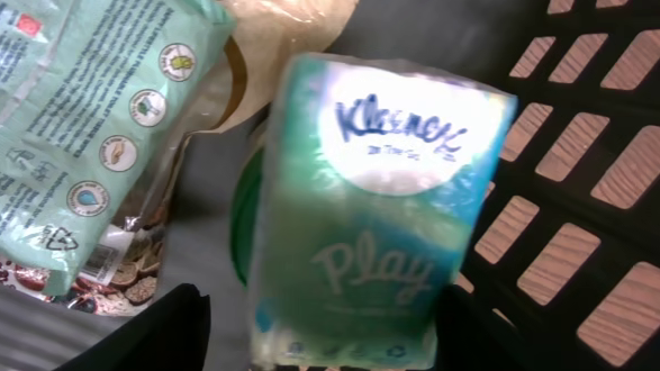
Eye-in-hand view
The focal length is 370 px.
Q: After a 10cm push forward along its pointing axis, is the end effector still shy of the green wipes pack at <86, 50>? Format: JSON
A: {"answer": false}
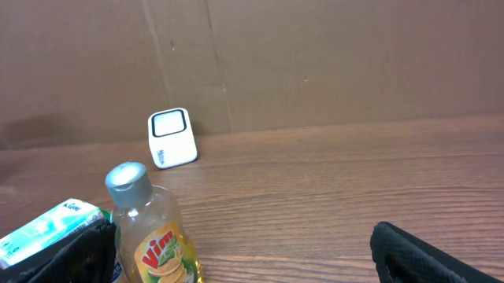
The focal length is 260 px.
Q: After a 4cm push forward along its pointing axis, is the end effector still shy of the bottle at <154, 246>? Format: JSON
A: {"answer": true}
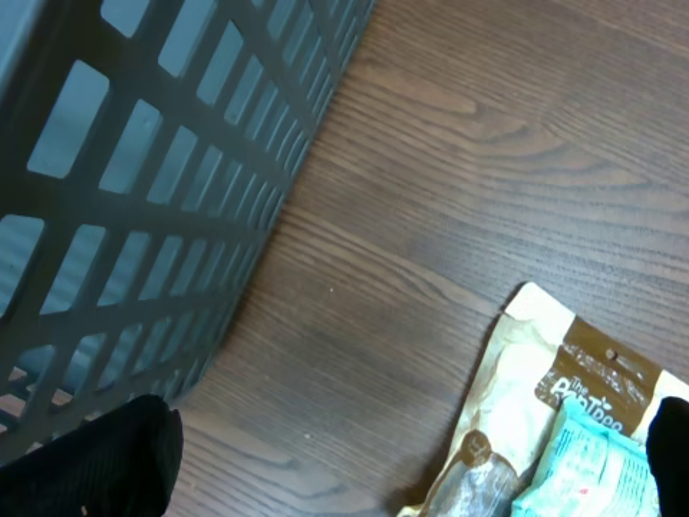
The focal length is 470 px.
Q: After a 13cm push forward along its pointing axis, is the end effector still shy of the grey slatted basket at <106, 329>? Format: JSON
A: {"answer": false}
